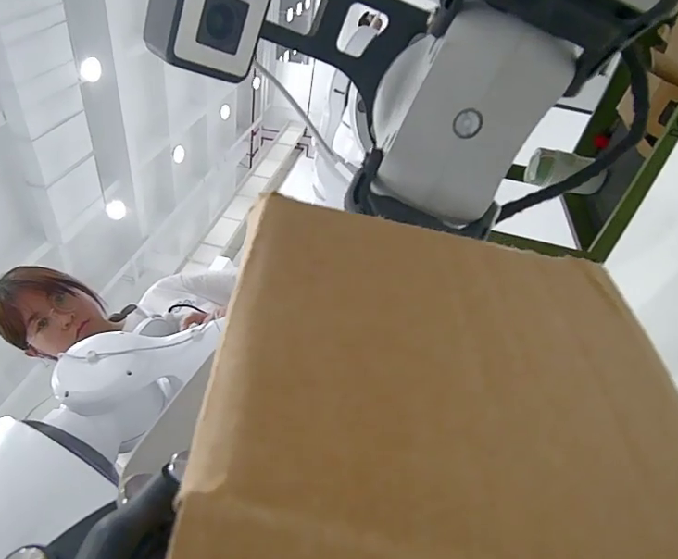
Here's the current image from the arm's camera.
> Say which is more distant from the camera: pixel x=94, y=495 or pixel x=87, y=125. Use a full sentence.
In terms of distance to the camera, between pixel x=94, y=495 and pixel x=87, y=125 the larger belongs to pixel x=87, y=125.
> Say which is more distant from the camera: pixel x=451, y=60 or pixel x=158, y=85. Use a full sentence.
In terms of distance to the camera, between pixel x=451, y=60 and pixel x=158, y=85 the larger belongs to pixel x=158, y=85.
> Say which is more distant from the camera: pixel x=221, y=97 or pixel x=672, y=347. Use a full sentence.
In terms of distance to the camera, between pixel x=221, y=97 and pixel x=672, y=347 the larger belongs to pixel x=221, y=97.
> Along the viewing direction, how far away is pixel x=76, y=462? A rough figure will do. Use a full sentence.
The scene depth at pixel x=76, y=462 is 35 centimeters.
